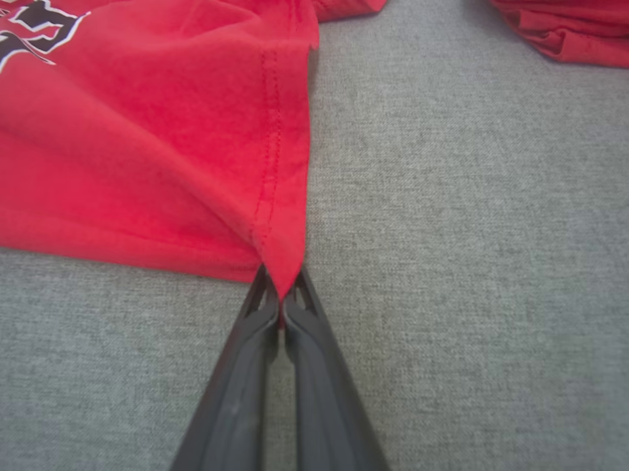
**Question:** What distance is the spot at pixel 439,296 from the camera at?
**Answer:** It's 10.2 cm away.

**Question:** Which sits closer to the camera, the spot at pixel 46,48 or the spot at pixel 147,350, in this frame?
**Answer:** The closer one is the spot at pixel 147,350.

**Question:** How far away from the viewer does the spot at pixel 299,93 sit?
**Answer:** About 14.1 cm from the camera.

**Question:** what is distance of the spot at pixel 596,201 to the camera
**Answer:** It's about 11.9 cm away.

